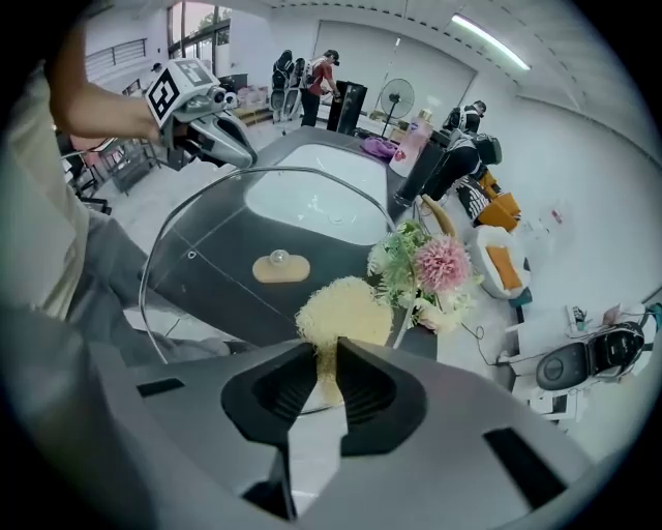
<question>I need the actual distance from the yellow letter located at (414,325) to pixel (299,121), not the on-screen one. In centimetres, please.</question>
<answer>I can't spot any yellow letter.</answer>
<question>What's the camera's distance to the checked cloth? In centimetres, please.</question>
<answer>I don't see a checked cloth.</answer>
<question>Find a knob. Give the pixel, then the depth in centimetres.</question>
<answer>(278,268), 20.1 centimeters</answer>
